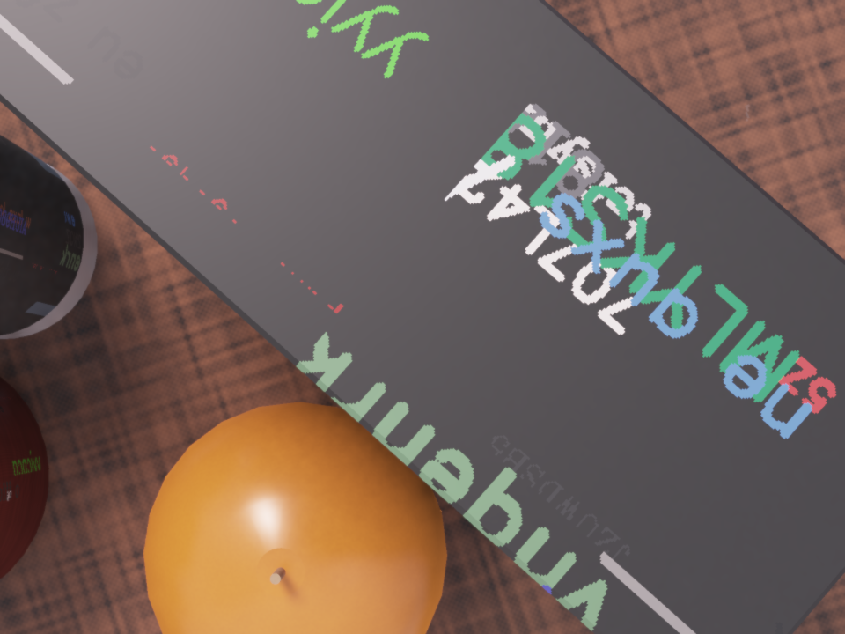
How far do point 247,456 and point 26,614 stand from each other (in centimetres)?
11.3

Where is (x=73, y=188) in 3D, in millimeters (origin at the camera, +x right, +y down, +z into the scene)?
(-107, -39, 363)

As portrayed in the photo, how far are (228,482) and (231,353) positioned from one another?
78 mm

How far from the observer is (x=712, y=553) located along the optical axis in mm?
151

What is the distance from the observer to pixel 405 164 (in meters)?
0.154

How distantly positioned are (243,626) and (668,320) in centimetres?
17.3

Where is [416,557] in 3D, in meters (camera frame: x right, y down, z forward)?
(-0.001, 0.061, 0.302)

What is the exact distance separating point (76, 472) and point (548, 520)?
0.812ft

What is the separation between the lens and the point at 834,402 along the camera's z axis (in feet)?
0.499

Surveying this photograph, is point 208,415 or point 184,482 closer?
point 184,482

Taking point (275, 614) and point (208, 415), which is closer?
point (275, 614)

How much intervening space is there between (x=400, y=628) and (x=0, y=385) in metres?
0.143

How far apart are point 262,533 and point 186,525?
2.1 centimetres

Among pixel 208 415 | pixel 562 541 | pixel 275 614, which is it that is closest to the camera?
pixel 562 541

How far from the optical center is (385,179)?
154mm

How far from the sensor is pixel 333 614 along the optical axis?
0.949 feet

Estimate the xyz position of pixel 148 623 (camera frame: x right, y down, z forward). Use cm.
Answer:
(-8.4, 9.4, 36.2)

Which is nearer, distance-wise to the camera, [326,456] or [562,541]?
[562,541]

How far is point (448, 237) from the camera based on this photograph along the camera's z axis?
15.4 cm

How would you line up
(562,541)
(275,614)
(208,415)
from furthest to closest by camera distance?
(208,415), (275,614), (562,541)

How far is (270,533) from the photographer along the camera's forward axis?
0.949ft

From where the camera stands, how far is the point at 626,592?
0.150 meters

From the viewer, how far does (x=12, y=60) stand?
15.5 centimetres
